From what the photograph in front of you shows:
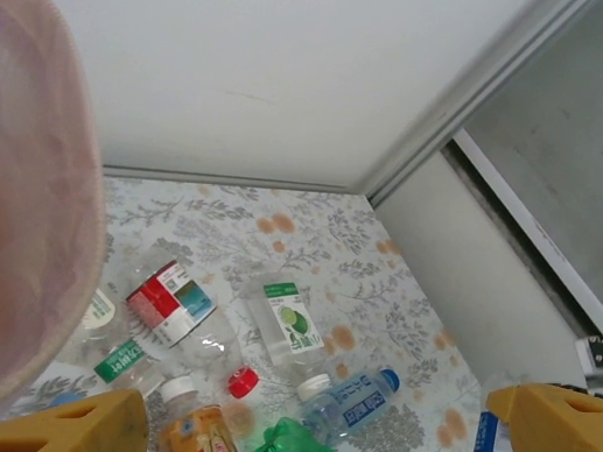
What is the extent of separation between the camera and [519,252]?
2.766 feet

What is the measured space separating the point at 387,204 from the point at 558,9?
0.489 metres

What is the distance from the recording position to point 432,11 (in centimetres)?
67.7

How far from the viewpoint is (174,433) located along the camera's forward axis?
390 millimetres

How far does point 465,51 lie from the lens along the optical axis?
79.4 cm

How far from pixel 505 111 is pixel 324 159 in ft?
1.147

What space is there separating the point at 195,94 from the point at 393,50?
1.033ft

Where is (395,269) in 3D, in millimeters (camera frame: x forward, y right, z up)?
(838, 174, -81)

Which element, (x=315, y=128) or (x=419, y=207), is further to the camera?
(x=419, y=207)

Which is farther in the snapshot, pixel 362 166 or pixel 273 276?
pixel 362 166

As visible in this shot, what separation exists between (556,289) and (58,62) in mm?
833

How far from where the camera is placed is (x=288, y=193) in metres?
0.786

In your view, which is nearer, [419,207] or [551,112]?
[551,112]

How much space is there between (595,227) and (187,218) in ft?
2.147

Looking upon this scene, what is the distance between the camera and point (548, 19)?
0.745 m

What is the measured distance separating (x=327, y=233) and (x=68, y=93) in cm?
59.7

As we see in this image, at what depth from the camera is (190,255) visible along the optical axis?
57.7 cm

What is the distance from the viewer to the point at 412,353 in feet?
2.332

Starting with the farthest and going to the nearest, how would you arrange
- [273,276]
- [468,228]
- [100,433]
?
[468,228] > [273,276] > [100,433]

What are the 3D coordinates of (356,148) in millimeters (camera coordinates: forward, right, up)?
(894, 107, 150)

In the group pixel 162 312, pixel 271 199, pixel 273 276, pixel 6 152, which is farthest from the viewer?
pixel 271 199

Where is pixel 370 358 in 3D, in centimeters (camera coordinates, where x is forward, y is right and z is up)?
(64.9, 9.9, -19.0)

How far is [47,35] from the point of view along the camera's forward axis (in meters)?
0.220
